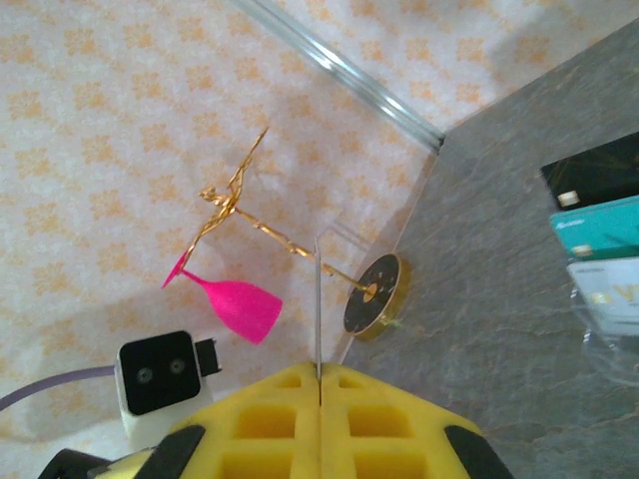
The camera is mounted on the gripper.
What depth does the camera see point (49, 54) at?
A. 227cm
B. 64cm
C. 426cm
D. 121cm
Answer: B. 64cm
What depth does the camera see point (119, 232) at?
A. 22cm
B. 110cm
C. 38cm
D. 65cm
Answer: D. 65cm
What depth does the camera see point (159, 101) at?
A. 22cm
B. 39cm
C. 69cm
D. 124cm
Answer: C. 69cm
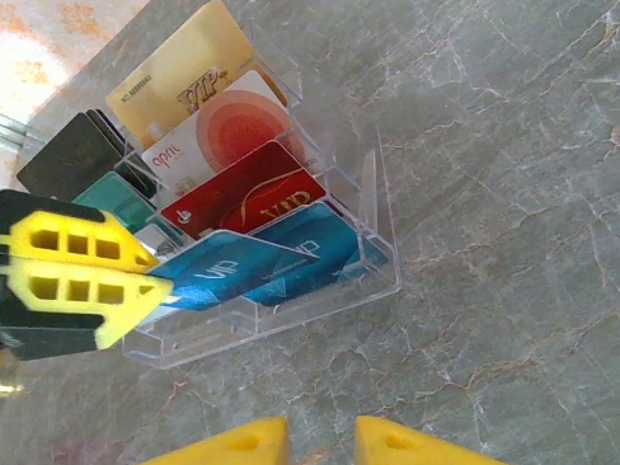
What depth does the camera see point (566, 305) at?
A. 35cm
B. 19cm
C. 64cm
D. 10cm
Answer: B. 19cm
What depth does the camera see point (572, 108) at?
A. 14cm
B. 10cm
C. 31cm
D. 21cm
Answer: D. 21cm
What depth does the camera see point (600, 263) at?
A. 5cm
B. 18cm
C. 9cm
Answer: B. 18cm
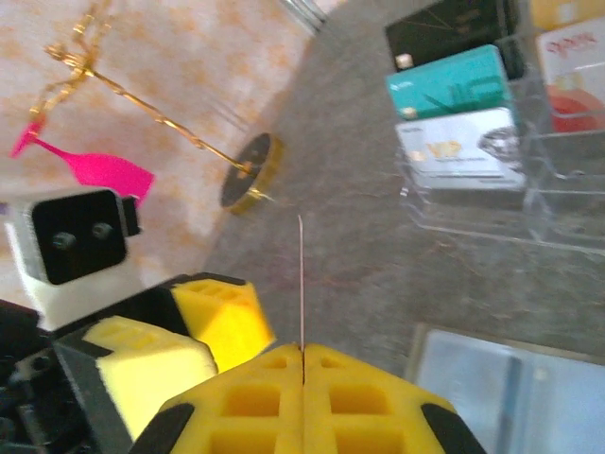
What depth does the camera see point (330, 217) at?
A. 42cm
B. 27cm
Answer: A. 42cm
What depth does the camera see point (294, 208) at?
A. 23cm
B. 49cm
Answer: B. 49cm
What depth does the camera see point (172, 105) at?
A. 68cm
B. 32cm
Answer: A. 68cm
